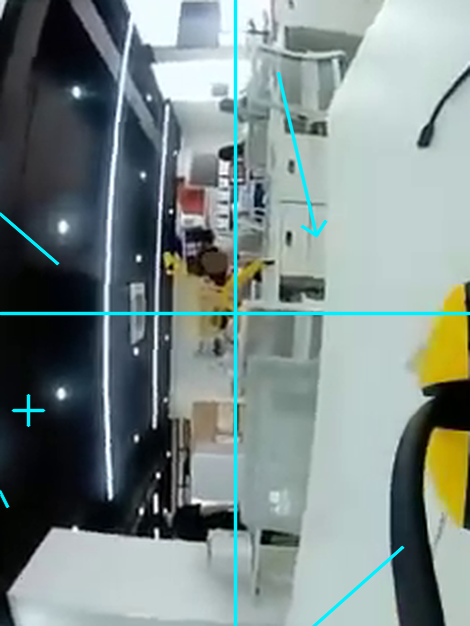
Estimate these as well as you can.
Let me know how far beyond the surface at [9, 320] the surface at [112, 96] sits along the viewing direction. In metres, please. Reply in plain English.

In this image, the surface at [112, 96] is behind the surface at [9, 320] by roughly 2.09 m.

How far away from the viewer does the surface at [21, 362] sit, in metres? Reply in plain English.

From the lens, the surface at [21, 362] is about 3.50 m away.

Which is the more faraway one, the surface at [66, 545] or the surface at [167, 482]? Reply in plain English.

When the surface at [66, 545] and the surface at [167, 482] are compared by camera distance, the farther is the surface at [167, 482].

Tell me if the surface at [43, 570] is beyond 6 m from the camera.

no

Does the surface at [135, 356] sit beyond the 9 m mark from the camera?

no

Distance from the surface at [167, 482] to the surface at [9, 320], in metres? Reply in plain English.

Between the surface at [9, 320] and the surface at [167, 482], the distance is 2.95 m.

